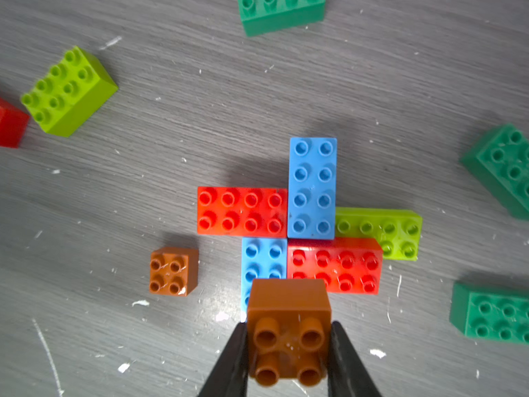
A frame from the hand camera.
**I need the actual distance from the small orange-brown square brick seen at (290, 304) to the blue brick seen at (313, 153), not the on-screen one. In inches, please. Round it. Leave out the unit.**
4

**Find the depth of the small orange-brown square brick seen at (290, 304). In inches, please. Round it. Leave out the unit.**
3

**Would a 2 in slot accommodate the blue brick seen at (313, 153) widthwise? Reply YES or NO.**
YES

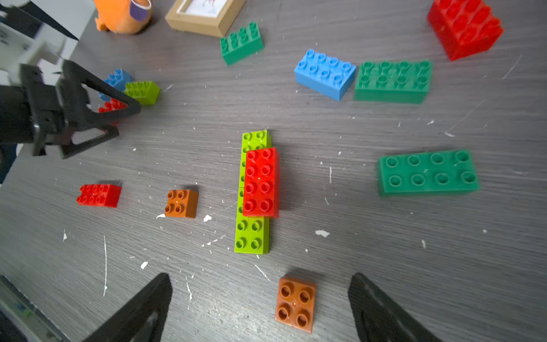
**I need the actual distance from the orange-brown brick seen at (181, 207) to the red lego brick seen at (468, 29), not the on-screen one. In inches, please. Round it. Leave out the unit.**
13

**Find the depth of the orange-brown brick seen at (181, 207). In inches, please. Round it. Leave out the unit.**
9

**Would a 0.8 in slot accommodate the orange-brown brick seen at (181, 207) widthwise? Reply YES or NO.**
NO

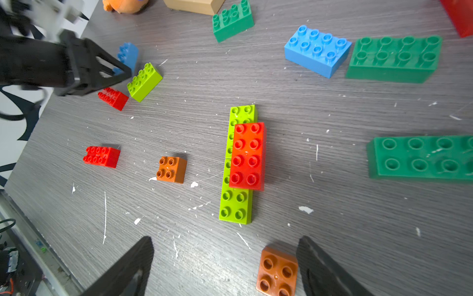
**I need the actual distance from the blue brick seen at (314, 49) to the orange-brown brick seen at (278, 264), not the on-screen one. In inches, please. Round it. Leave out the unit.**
8

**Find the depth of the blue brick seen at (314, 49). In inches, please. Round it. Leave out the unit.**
7

